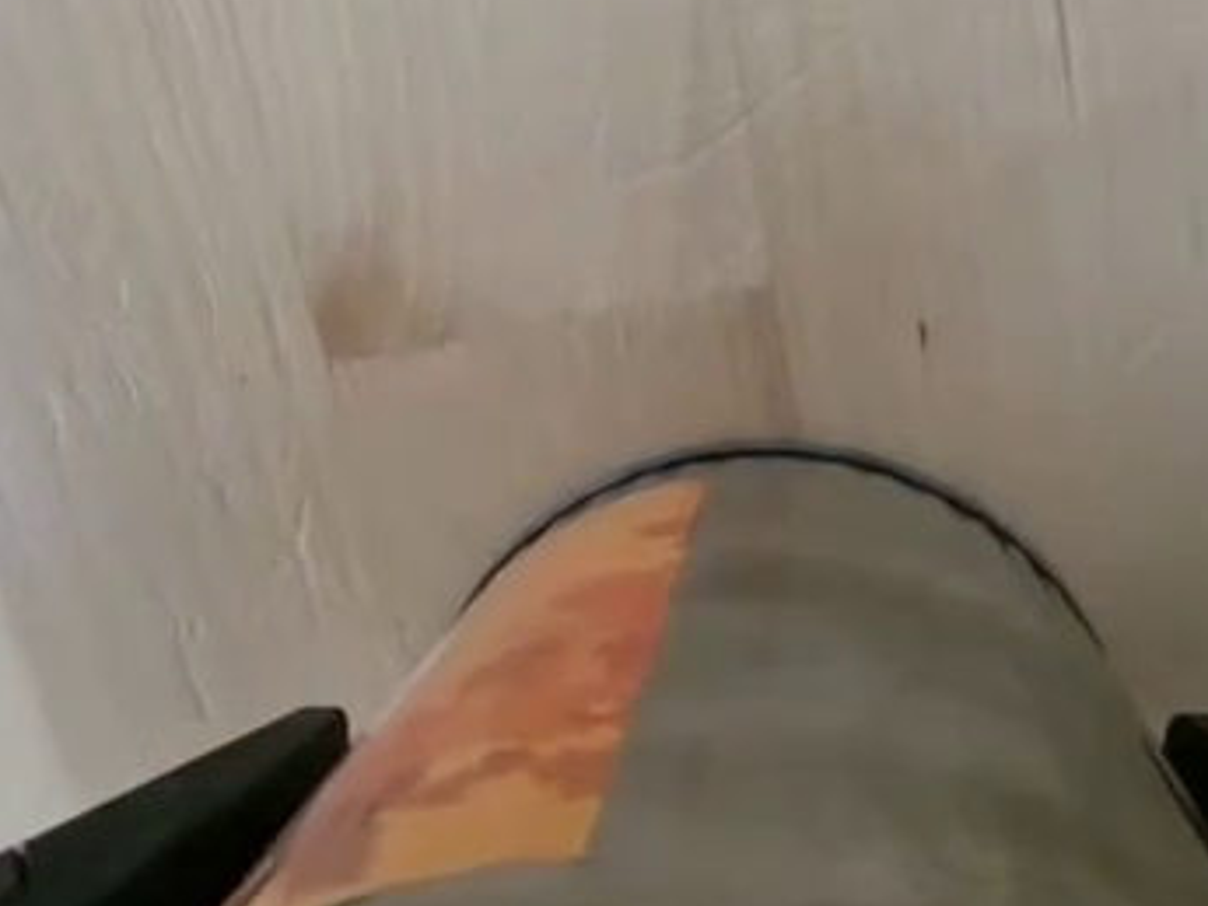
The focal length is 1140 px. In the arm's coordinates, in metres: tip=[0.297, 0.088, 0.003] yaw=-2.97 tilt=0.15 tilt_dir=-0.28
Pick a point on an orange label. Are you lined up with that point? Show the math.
Orange label: pixel (509, 715)
Going straight down, the gripper lands at: (781, 686)
Gap right in the picture ~ -0.016 m
Gap up in the picture ~ 0.019 m, ignoring height (the point only appears below the landing spot because of the viewpoint)
Picture right, in the arm's axes = (cos(yaw), sin(yaw)) = (cos(-2.97), sin(-2.97)) = (-0.985, -0.171)
Picture up, in the arm's axes = (-sin(yaw), cos(yaw)) = (0.171, -0.985)
Move = gap right * picture right + gap up * picture up = -0.016 * (-0.985, -0.171) + 0.019 * (0.171, -0.985) = (0.019, -0.016) m
Goal = tip + move = (0.297, 0.088) + (0.019, -0.016) = (0.316, 0.072) m
Length of the move = sqrt(0.019**2 + (-0.016)**2) = 0.025 m
Lined up (within 0.02 m)? 0.025 >= 0.02, so no
